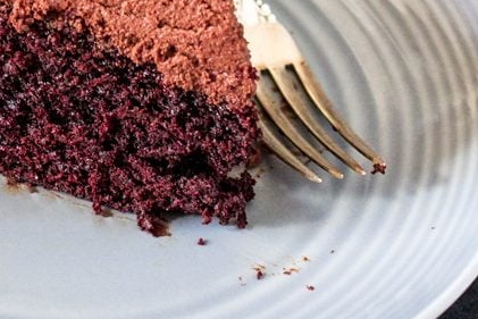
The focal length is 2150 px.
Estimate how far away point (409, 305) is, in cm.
49.9
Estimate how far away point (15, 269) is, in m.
0.515
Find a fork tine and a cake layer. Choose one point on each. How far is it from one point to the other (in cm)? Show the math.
Fork tine: pixel (335, 115), depth ≈ 54.7 cm
Cake layer: pixel (24, 95), depth ≈ 54.7 cm
Gap across the image ≈ 7.9 cm
Depth gap = 54.7 - 54.7 = 0.0 cm
Total distance = √(gap across the image² + depth gap²) = √(7.9² + 0.0²) = 7.9 cm
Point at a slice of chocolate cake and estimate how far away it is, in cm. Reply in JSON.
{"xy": [45, 22], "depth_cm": 53.0}
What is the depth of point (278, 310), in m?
0.506
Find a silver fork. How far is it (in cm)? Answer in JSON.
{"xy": [262, 32], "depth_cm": 56.3}
